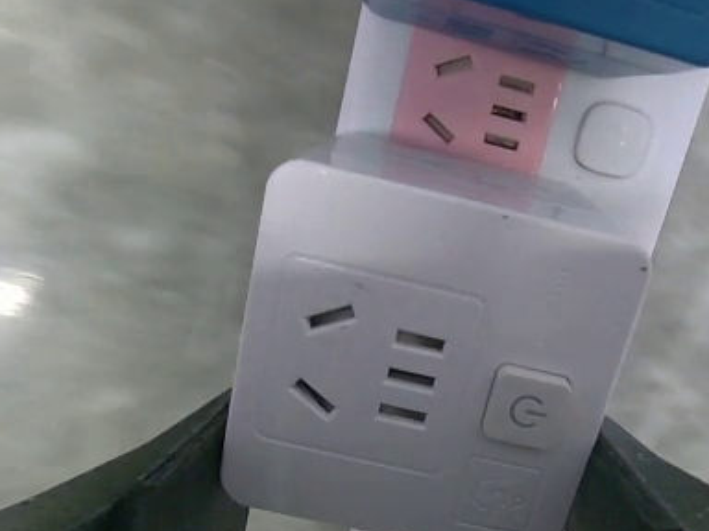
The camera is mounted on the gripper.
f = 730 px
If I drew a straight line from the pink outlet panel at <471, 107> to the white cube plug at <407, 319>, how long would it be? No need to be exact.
roughly 6 cm

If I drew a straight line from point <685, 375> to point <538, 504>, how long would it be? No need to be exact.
roughly 16 cm

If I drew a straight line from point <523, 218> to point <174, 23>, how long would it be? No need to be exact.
roughly 11 cm

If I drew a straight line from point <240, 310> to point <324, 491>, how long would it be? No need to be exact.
roughly 9 cm

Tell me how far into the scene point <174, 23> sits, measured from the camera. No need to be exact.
roughly 18 cm

